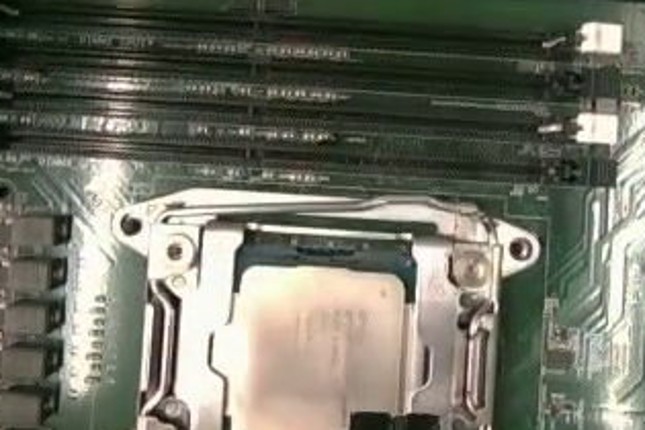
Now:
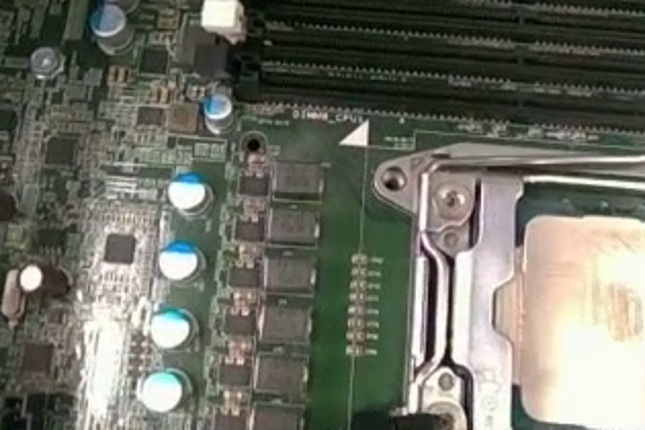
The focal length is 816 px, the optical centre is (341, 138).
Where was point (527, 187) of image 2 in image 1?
[249, 235]
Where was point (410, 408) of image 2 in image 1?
out of view
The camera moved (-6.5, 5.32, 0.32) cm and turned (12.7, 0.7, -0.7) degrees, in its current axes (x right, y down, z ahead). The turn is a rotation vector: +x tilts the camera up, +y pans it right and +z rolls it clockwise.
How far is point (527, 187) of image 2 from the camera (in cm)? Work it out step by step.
Match in image 1: (249, 235)
Lens distortion: small
Corrected for the turn = (249, 235) rotated by (-12.7, -0.7, 0.7) degrees = (231, 426)
Parallax in x = 231 - 527 = -296 px
Pixels from centre = 231 - 341 = -110 px
Depth = (focal length * move right - pixels from centre * move ahead) / parallax = (816 * (-6.5) - (-110) * 0.32) / (-296) = (-5304 - (-35.2)) / (-296) = -5268.8 / (-296) = 17.8 cm
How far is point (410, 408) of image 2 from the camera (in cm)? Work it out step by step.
Match in image 1: out of view, so can't triangulate
Estimated depth: about 16.6 cm
